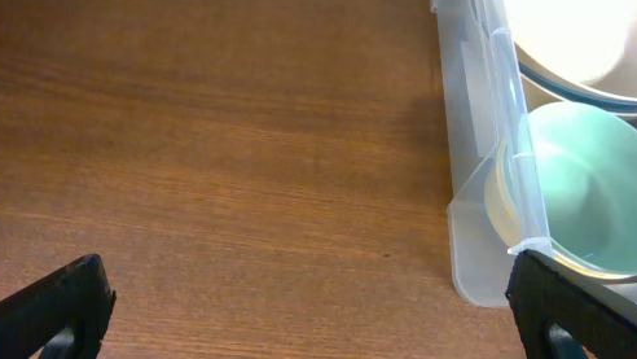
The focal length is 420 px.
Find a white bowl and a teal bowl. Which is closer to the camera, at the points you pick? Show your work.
White bowl: pixel (616, 27), depth ≈ 40.0 cm
Teal bowl: pixel (611, 188), depth ≈ 31.2 cm
Comparison: 31.2 < 40.0
Closer to the camera: teal bowl
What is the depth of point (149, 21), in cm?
39.4
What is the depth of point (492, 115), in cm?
25.1
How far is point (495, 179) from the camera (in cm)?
25.3
